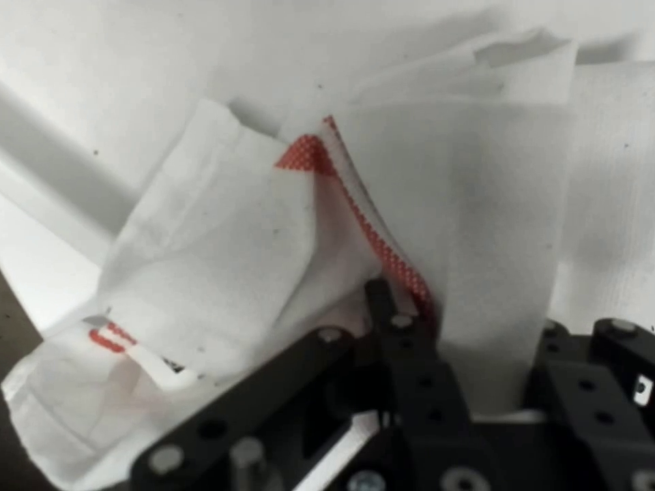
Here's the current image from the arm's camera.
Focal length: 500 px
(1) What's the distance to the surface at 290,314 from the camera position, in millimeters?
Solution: The camera is 157 mm from the surface at 290,314.
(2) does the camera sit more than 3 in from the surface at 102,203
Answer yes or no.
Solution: yes
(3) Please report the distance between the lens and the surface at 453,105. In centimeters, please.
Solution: The surface at 453,105 sits about 13.2 cm away.
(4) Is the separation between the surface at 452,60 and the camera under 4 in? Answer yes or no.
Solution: no
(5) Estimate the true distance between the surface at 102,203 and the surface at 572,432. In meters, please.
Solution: Straight line: 0.158 m.
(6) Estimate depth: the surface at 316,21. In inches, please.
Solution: Its depth is about 6.3 in.
